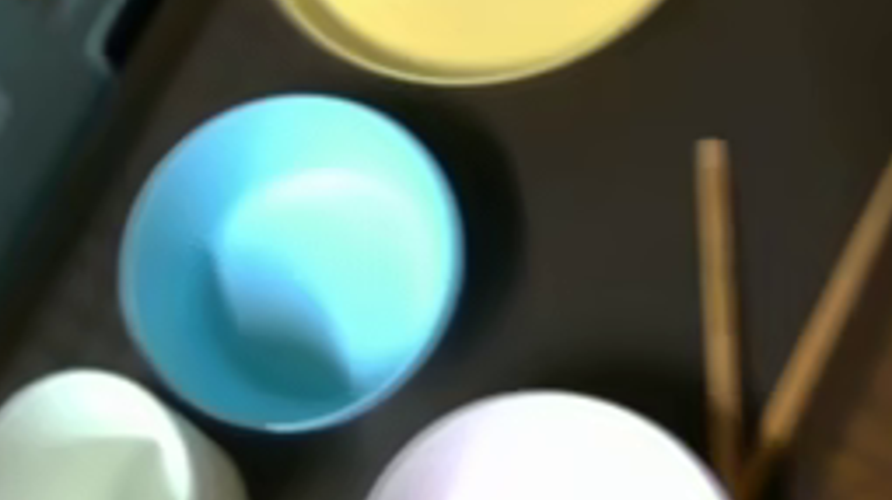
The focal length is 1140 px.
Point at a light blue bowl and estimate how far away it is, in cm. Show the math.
Position in the image: (292, 260)
Endpoints: (176, 148), (404, 376)
Apparent size = √((404 - 176)² + (376 - 148)²) = 322 px
Actual size ≈ 11.7 cm
Distance from the camera = focal length × actual size / apparent size = 1140 × 11.7 / 322 = 41.4 cm
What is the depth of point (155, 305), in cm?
40.9
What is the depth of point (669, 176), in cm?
41.5
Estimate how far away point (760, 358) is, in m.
0.389
